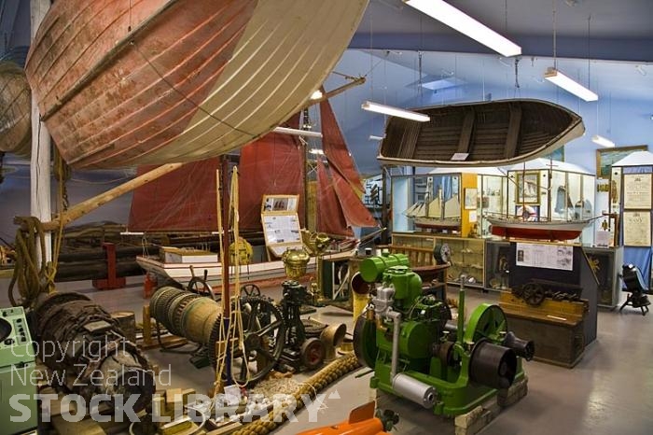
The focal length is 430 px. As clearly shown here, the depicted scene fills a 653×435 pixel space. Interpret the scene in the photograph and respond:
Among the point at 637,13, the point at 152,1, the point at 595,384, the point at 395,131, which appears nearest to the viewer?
the point at 152,1

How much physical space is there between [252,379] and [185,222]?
204 inches

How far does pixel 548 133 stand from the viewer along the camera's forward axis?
18.0 feet

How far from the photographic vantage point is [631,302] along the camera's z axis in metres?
6.78

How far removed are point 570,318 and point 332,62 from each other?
13.9ft

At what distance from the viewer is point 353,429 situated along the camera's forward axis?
2.25 metres

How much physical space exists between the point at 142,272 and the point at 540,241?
23.2 feet

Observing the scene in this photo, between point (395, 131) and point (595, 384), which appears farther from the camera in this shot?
point (395, 131)

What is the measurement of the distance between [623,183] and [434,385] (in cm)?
679

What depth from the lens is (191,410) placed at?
3.25m

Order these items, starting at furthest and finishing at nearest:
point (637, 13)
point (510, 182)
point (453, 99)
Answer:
point (453, 99) > point (510, 182) > point (637, 13)

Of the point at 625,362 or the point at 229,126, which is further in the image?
the point at 625,362

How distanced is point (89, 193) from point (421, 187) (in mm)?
8865

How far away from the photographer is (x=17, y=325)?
8.25ft

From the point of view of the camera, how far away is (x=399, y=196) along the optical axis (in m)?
10.9

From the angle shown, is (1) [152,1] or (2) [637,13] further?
(2) [637,13]

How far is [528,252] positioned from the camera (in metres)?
5.16

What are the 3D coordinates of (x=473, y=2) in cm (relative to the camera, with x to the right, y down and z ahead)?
(200, -293, 588)

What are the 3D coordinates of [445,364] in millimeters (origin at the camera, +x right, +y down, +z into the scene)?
(903, 1115, 3273)

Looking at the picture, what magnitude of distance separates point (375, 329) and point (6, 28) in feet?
25.5

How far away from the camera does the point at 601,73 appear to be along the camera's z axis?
9.32 m

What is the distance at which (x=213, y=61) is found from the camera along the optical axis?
3.86ft

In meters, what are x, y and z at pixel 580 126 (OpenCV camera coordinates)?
(2.85, -1.02, 4.84)
